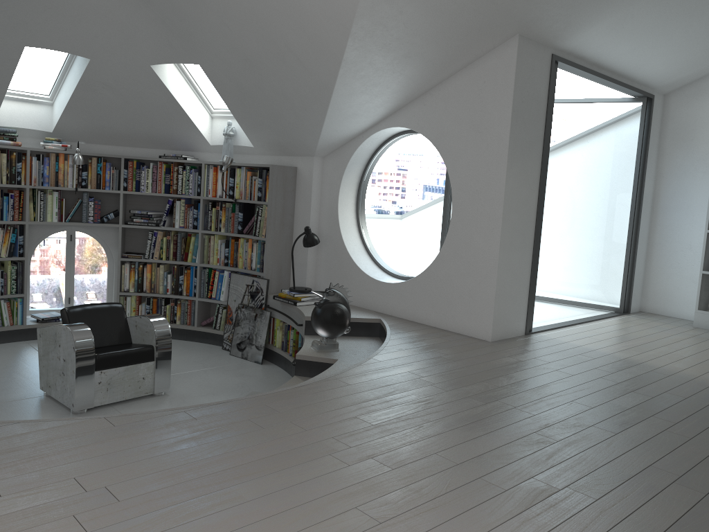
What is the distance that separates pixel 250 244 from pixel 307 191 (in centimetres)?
87

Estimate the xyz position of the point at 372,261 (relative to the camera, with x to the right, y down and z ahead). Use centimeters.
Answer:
(19, 14, 633)

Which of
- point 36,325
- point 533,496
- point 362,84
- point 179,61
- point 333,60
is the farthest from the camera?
point 36,325

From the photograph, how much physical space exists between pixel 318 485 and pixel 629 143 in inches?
1088

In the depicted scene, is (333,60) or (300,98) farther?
(300,98)

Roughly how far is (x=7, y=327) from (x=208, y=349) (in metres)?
2.07

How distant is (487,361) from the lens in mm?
4376

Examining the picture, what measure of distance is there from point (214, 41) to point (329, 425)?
12.0ft

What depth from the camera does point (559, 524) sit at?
222cm

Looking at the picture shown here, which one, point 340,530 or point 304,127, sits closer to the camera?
point 340,530

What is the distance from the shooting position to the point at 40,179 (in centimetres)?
651

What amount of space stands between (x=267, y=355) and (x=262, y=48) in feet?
10.2

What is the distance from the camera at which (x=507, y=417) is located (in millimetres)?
3277

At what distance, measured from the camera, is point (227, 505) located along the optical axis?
2.18 metres

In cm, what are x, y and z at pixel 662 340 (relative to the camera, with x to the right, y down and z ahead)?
(278, 84, 554)

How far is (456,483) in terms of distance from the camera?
2.48 metres

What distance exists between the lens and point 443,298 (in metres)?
5.36

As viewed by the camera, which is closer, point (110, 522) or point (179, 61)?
point (110, 522)

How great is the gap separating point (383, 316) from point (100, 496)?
147 inches

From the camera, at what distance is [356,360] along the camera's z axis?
189 inches

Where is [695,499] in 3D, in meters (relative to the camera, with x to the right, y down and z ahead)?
(1.38, 1.02, 2.49)

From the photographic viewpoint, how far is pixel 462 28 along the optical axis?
453 cm

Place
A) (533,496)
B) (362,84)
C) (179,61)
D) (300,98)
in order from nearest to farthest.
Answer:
(533,496) → (362,84) → (300,98) → (179,61)
